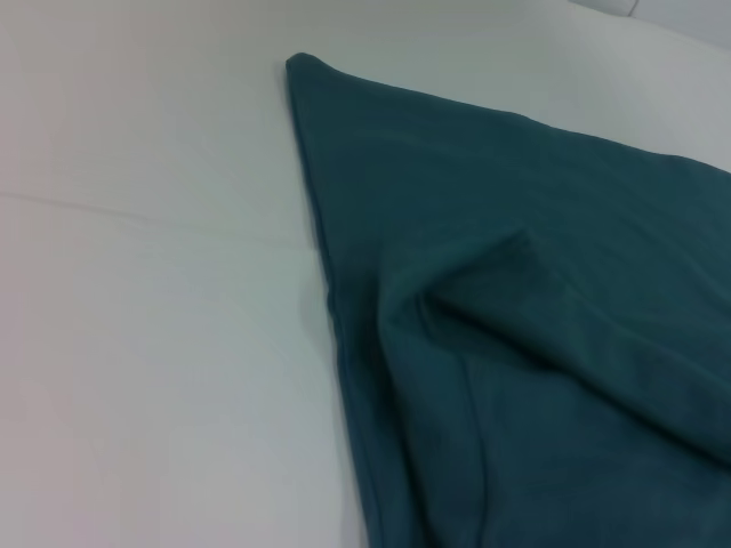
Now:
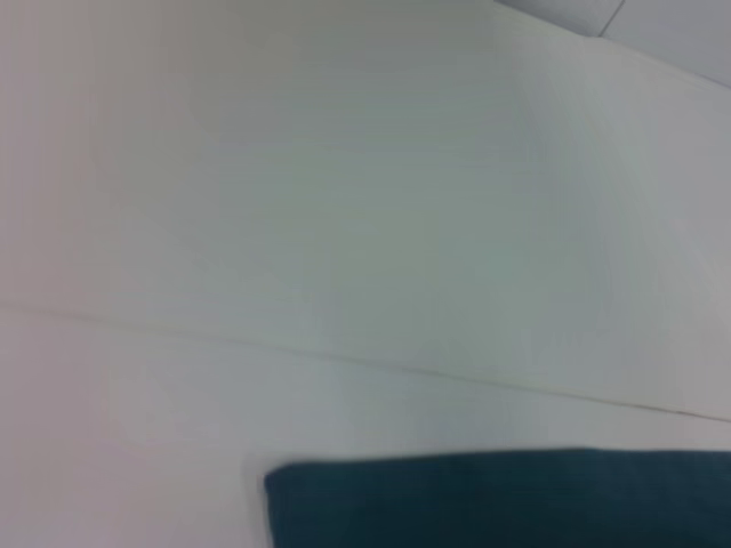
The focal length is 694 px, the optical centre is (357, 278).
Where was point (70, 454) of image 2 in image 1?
[171, 336]
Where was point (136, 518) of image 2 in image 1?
[242, 391]
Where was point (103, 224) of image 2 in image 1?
[178, 150]
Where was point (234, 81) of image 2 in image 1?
[286, 42]
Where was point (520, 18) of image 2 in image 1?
out of view
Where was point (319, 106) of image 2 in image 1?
[369, 63]
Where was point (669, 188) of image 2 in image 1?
[722, 139]
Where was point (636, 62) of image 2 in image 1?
[670, 37]
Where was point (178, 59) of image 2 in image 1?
[232, 23]
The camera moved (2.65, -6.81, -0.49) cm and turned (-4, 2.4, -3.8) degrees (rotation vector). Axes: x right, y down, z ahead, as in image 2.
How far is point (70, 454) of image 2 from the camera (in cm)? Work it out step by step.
Match in image 1: (171, 336)
Lens distortion: small
Without the rotation = (171, 336) rotated by (4, -2.4, 3.8) degrees = (138, 274)
Shift in y = 274 - 454 = -180 px
Pixels from centre = 274 - 278 = -4 px
Depth = (focal length · move down - pixels from centre · move ahead) / shift = (694 · (-6.81) - (-4) · (-0.49)) / (-180) = (-4726.14 - 1.96) / (-180) = -4728.1 / (-180) = 26.3 cm
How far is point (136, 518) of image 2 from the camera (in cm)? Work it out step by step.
Match in image 1: (242, 391)
Lens distortion: small
Without the rotation = (242, 391) rotated by (4, -2.4, 3.8) degrees = (207, 334)
Shift in y = 334 - 518 = -184 px
Pixels from centre = 334 - 278 = 56 px
Depth = (focal length · move down - pixels from centre · move ahead) / shift = (694 · (-6.81) - 56 · (-0.49)) / (-184) = (-4726.14 - (-27.44)) / (-184) = -4698.7 / (-184) = 25.5 cm
